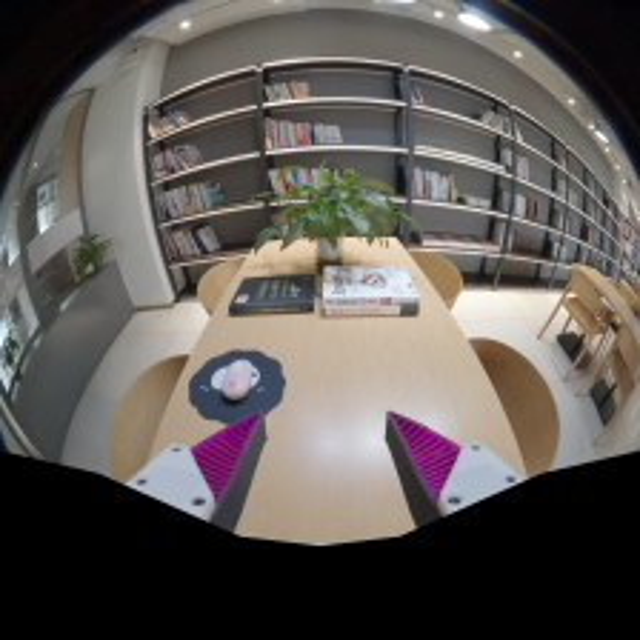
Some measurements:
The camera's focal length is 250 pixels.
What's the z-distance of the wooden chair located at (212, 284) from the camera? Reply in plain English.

The picture puts the wooden chair located at (212, 284) at a depth of 1017 mm.

